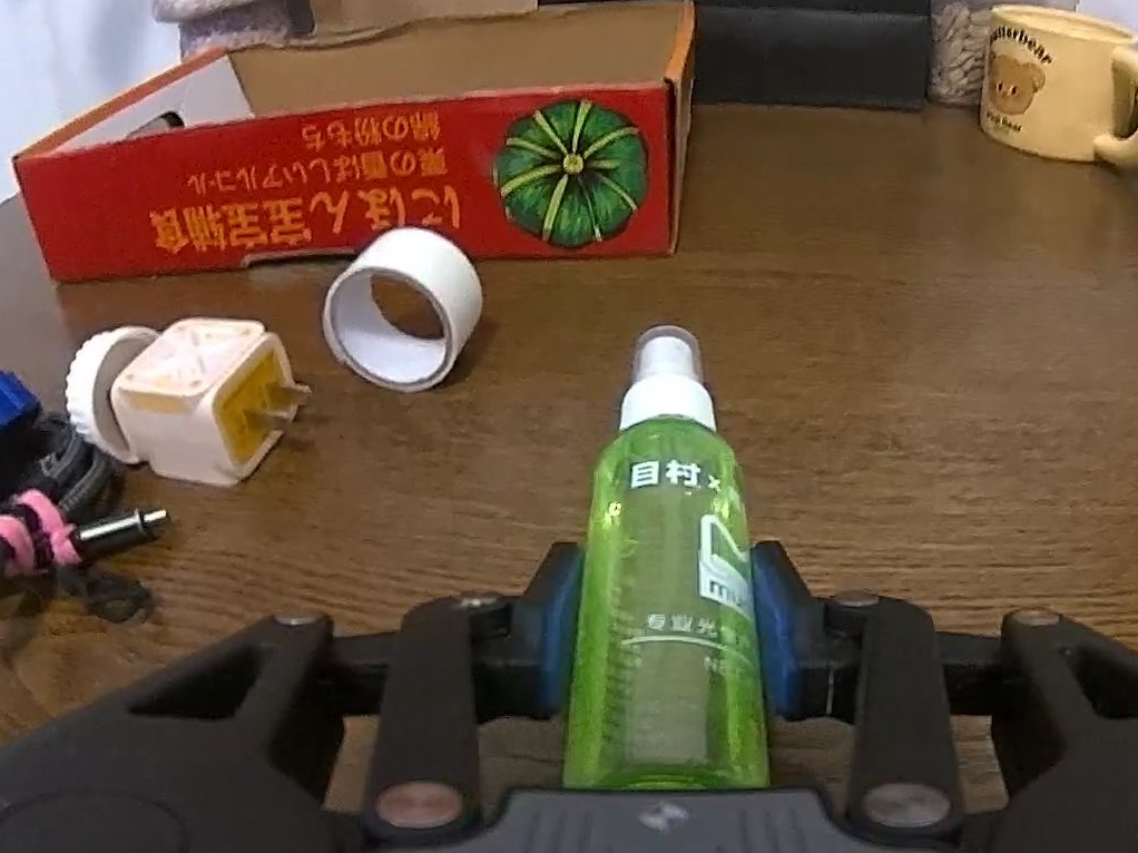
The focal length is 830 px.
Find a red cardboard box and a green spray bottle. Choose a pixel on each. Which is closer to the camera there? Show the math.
Red cardboard box: pixel (355, 198), depth ≈ 31.4 cm
Green spray bottle: pixel (668, 585), depth ≈ 12.2 cm
Compare the depths: 12.2 < 31.4
Answer: green spray bottle
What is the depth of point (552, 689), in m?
0.09
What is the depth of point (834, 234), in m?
0.35
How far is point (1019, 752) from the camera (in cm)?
7.6
